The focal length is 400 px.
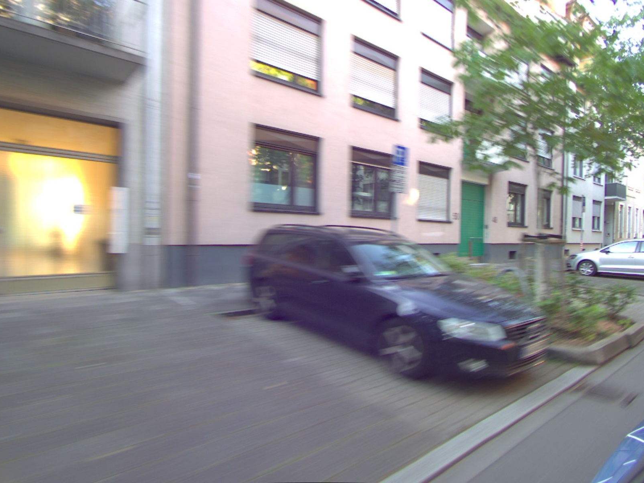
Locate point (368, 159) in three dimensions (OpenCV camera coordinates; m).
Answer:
(1.37, -2.33, 11.81)

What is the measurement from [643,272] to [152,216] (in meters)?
15.7

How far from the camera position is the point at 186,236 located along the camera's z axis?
26.9 feet

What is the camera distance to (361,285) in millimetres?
4582

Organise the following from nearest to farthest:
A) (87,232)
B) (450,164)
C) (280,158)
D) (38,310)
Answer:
(38,310) → (87,232) → (280,158) → (450,164)

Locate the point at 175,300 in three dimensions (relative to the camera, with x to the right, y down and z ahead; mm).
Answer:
(-2475, 961, 6743)

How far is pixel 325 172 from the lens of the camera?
1057 centimetres

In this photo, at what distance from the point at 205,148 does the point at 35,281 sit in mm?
3891

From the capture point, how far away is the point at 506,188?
1735cm

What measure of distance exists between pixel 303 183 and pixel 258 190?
8.72ft

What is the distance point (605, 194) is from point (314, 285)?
2890cm

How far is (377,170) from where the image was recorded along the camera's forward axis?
14098 millimetres

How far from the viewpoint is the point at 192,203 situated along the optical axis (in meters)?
8.11

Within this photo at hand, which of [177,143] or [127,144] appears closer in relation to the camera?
[127,144]

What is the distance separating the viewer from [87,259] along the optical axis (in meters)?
7.38

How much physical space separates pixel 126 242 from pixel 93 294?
1056mm

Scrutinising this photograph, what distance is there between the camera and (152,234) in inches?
304

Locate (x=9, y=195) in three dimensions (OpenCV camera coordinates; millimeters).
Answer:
(-5247, -750, 6665)

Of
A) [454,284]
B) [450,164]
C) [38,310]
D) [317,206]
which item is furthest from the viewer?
[450,164]

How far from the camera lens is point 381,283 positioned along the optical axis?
4524mm

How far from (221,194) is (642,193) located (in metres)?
38.3

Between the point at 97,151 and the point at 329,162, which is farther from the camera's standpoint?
the point at 329,162

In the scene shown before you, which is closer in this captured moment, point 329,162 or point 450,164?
point 329,162
